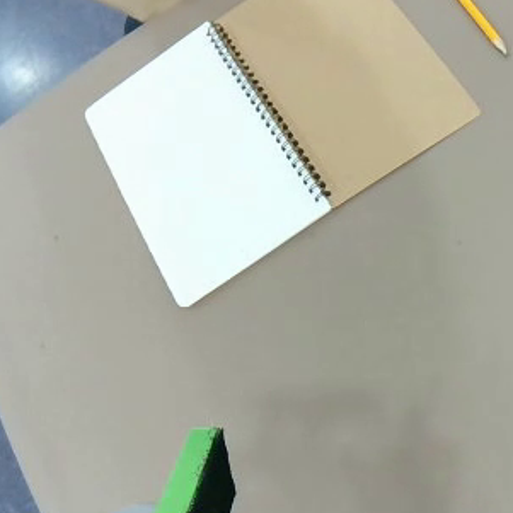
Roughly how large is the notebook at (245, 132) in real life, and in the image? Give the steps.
Physical span ~ 28.0 cm
Edges: (128, 210), (409, 24)
Span in pixels = sqrt((409 - 128)**2 + (210 - 24)**2) = 337 px
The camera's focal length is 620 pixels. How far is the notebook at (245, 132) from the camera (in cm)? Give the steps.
Distance = focal length * physical span / span in pixels = 620 * 28.0 / 337 = 51.5 cm
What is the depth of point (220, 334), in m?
0.463
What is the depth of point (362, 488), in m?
0.422
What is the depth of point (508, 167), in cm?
44.9
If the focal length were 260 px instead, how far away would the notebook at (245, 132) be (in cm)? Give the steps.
Distance = focal length * physical span / span in pixels = 260 * 28.0 / 337 = 21.6 cm
